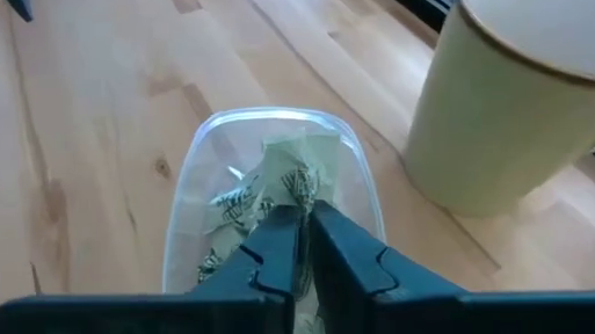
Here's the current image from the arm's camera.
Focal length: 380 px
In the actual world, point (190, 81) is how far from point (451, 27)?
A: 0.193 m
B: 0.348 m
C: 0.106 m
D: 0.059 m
A

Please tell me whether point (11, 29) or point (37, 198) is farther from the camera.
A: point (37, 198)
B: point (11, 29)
B

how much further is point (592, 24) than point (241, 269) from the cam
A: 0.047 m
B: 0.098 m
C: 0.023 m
B

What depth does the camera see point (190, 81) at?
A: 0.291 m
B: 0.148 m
A

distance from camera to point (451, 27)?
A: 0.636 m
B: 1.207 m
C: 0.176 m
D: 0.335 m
C

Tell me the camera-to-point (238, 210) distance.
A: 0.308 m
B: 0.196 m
B

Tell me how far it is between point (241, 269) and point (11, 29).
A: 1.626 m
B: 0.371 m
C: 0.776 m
B

